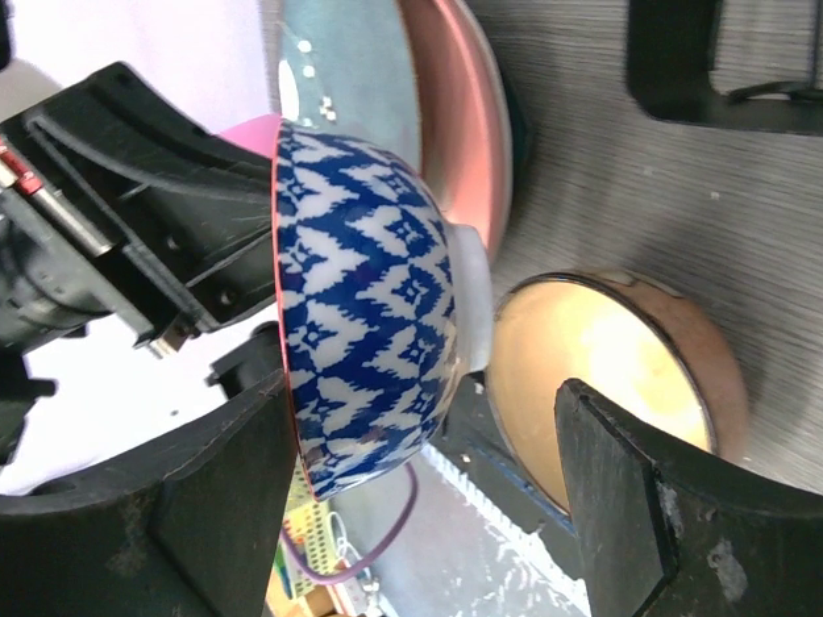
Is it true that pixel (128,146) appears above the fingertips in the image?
Yes.
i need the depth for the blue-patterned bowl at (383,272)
0.134 metres.
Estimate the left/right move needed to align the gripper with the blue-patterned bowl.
Left by 0.010 metres.
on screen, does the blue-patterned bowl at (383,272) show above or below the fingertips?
Above.
